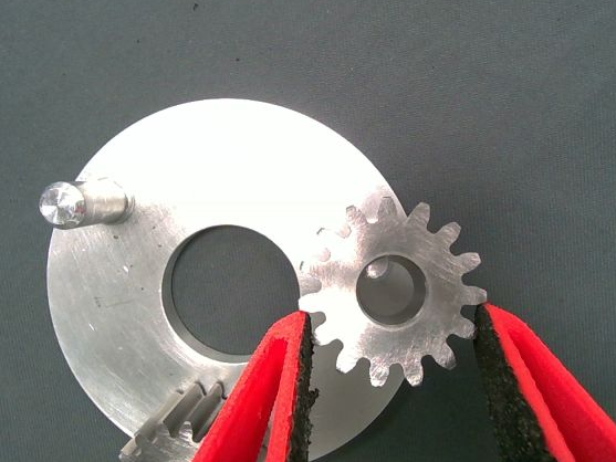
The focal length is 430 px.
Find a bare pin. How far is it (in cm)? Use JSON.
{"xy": [65, 203], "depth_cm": 12.2}
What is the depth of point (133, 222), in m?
0.149
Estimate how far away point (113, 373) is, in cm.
15.5
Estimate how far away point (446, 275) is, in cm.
9.2
